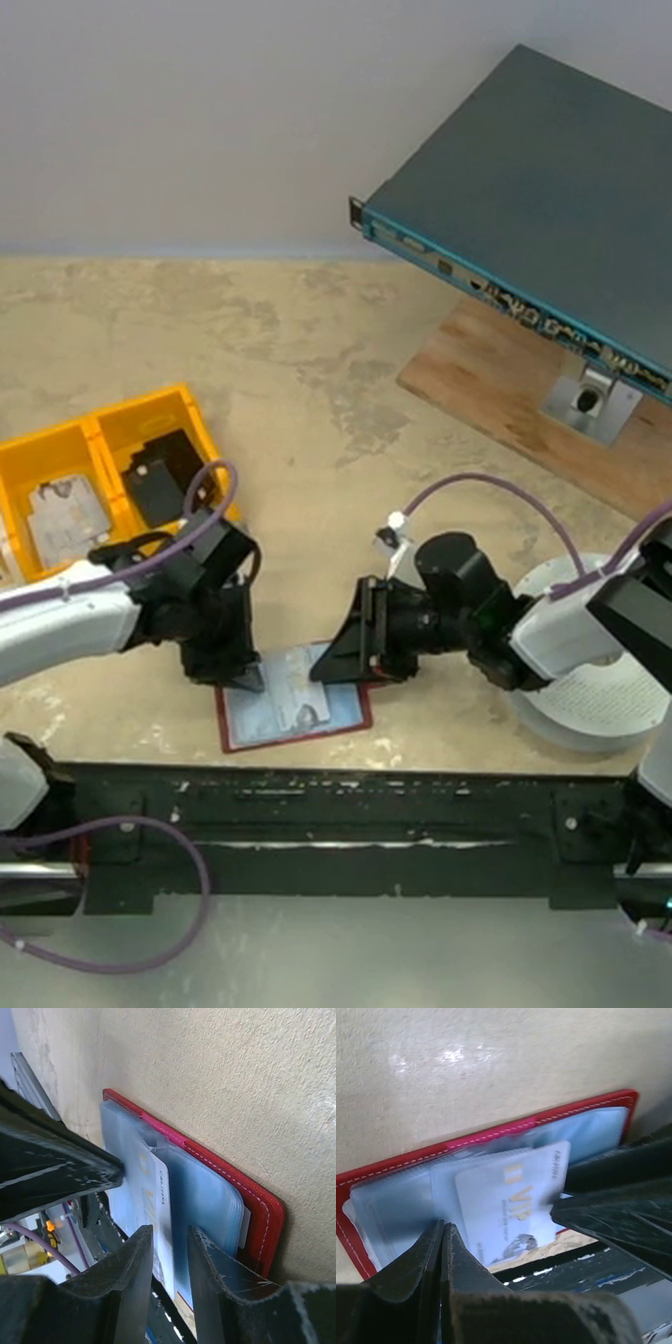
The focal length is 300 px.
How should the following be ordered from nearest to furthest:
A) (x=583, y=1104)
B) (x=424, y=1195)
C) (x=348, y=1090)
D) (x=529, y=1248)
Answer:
(x=348, y=1090)
(x=424, y=1195)
(x=583, y=1104)
(x=529, y=1248)

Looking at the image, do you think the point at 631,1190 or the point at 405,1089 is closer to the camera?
the point at 405,1089

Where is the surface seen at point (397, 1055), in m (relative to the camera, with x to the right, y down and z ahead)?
(-0.036, -0.041, 0.097)

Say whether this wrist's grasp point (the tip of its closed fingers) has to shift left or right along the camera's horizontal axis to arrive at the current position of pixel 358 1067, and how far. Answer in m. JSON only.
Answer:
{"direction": "left", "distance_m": 0.018}

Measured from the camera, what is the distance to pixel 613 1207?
146mm

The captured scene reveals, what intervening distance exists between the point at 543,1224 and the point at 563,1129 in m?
0.060

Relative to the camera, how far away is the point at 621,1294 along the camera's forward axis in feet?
1.277

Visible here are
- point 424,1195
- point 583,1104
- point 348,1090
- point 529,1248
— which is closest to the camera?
point 348,1090

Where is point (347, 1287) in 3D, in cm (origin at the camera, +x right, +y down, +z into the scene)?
(-1.7, 1.2, 3.1)

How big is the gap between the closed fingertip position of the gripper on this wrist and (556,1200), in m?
0.059

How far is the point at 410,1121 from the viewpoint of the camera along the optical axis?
11.5cm

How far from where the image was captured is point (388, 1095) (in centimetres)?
10.4

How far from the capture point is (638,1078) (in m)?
0.164

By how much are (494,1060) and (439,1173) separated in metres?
0.050

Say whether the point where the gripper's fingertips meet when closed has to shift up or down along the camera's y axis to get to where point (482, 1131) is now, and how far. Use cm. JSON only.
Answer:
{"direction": "up", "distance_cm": 4.5}

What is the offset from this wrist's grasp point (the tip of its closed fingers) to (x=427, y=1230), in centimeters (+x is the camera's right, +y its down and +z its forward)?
(-0.3, -0.2, -2.0)

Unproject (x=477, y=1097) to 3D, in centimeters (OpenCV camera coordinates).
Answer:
(-1.1, -3.2, 12.3)

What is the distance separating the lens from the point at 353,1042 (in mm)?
88

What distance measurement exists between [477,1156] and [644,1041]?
0.310 feet

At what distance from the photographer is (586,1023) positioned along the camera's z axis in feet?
0.418

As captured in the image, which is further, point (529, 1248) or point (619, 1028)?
point (529, 1248)

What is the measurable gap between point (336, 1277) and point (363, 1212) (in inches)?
2.37

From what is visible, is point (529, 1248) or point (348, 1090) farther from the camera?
point (529, 1248)

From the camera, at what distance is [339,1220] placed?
0.402ft

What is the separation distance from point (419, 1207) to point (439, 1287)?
0.057 m

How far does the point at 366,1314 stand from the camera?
33 millimetres
